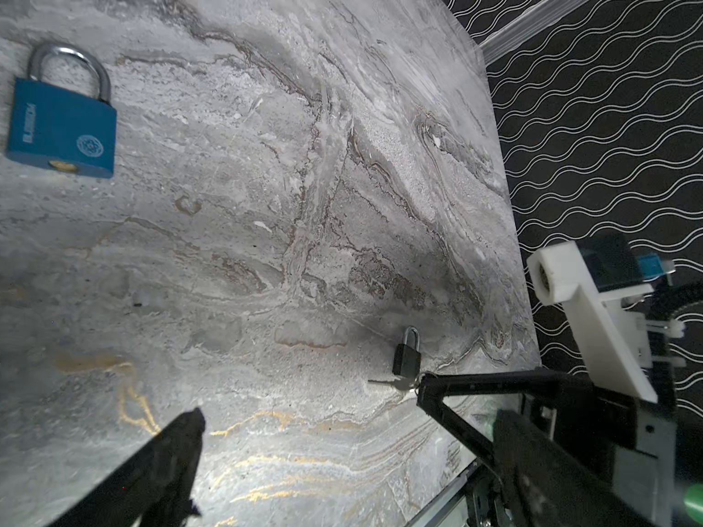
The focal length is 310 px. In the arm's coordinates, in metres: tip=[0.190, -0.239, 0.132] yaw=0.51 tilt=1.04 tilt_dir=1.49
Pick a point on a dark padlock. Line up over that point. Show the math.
Dark padlock: at (407, 357)
Where the gripper would land: (203, 404)
Error right in the image ≈ 0.183 m
Error up in the image ≈ 0.027 m
Image right, in the arm's axes = (cos(yaw), sin(yaw)) = (cos(0.51), sin(0.51)) = (0.873, 0.488)
Image up, in the arm's axes = (-sin(yaw), cos(yaw)) = (-0.488, 0.873)
Move = error right · image right + error up · image up = 0.183 · (0.873, 0.488) + 0.027 · (-0.488, 0.873) = (0.147, 0.113) m
Target = tip + move = (0.190, -0.239) + (0.147, 0.113) = (0.337, -0.126) m
Length of the move = √(0.147² + 0.113²) = 0.185 m
Already lined up (within 0.02 m)? 0.185 ≥ 0.02, so no
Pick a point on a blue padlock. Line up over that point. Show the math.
Blue padlock: at (62, 131)
Where the gripper would land: (203, 404)
Error right in the image ≈ -0.088 m
Error up in the image ≈ 0.116 m
Image right, in the arm's axes = (cos(yaw), sin(yaw)) = (cos(0.51), sin(0.51)) = (0.873, 0.488)
Image up, in the arm's axes = (-sin(yaw), cos(yaw)) = (-0.488, 0.873)
Move = error right · image right + error up · image up = -0.088 · (0.873, 0.488) + 0.116 · (-0.488, 0.873) = (-0.133, 0.058) m
Target = tip + move = (0.190, -0.239) + (-0.133, 0.058) = (0.057, -0.181) m
Length of the move = √((-0.133)² + 0.058²) = 0.145 m
Already lined up (within 0.02 m)? 0.145 ≥ 0.02, so no
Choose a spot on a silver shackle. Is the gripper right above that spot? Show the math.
Silver shackle: at (46, 50)
Where the gripper would land: (203, 404)
Error right in the image ≈ -0.103 m
Error up in the image ≈ 0.160 m
Image right, in the arm's axes = (cos(yaw), sin(yaw)) = (cos(0.51), sin(0.51)) = (0.873, 0.488)
Image up, in the arm's axes = (-sin(yaw), cos(yaw)) = (-0.488, 0.873)
Move = error right · image right + error up · image up = -0.103 · (0.873, 0.488) + 0.160 · (-0.488, 0.873) = (-0.168, 0.089) m
Target = tip + move = (0.190, -0.239) + (-0.168, 0.089) = (0.022, -0.150) m
Length of the move = √((-0.168)² + 0.089²) = 0.190 m
Lined up (within 0.02 m)? 0.190 ≥ 0.02, so no
